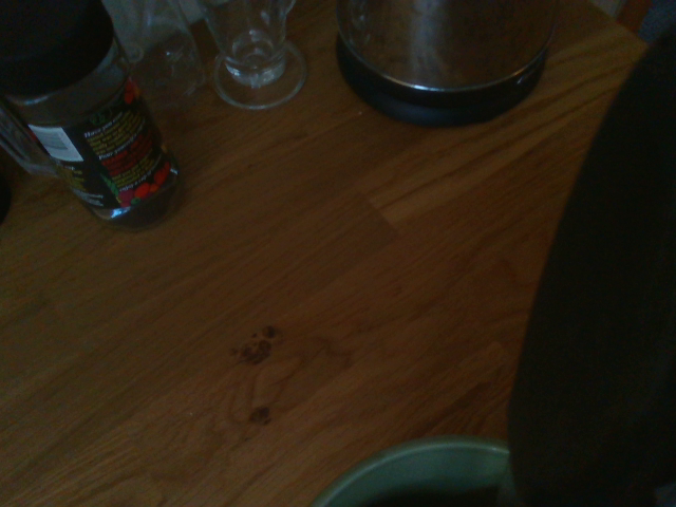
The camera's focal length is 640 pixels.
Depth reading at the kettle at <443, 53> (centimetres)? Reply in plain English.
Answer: 44 centimeters.
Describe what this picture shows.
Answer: A dimly lit wooden surface holds a dark-lidded jar, clear glassware, a shiny metal appliance with a black base, and part of a green round item, with a large dark shape on the right.
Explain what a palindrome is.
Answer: A palindrome is a word or phrase that reads the same forwards and backwards, such as "level".
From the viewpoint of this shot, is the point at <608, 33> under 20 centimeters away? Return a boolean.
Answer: false
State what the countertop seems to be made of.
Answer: Wood
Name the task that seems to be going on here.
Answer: Possibly preparing a hot drink
